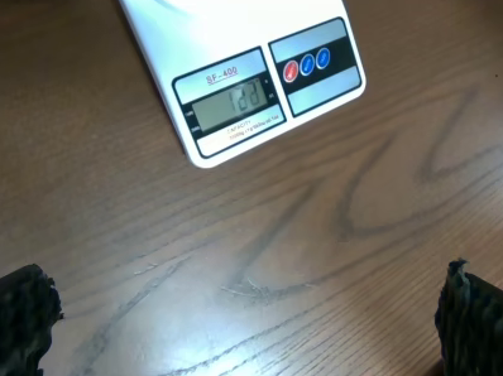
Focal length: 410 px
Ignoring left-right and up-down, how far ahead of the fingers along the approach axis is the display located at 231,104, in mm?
It's 188 mm.

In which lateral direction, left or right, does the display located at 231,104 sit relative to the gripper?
From what I can see, left.

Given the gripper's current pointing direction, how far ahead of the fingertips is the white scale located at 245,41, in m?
0.208 m along the approach axis.

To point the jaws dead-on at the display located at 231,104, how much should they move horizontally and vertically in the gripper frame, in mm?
Go 13 mm to the left and 21 mm down.

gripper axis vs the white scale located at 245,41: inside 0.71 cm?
No.

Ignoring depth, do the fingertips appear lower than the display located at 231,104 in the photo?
Yes.

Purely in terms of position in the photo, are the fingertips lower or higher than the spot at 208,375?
In the photo, the fingertips appear higher than the spot at 208,375.

